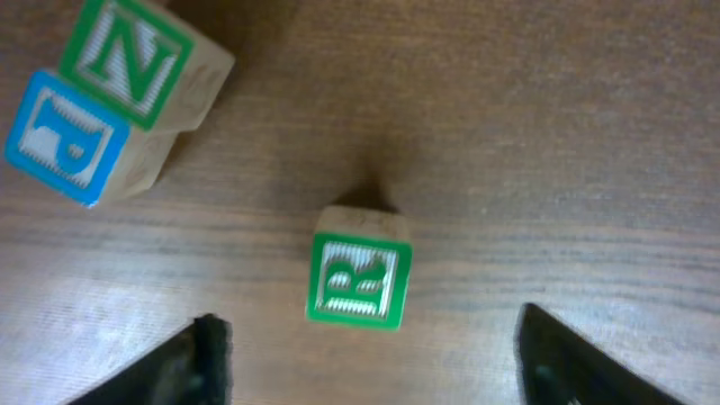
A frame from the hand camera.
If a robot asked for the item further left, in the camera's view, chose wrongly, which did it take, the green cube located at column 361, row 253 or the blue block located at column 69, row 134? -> The green cube.
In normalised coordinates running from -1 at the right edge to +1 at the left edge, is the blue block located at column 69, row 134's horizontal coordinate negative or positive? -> Positive.
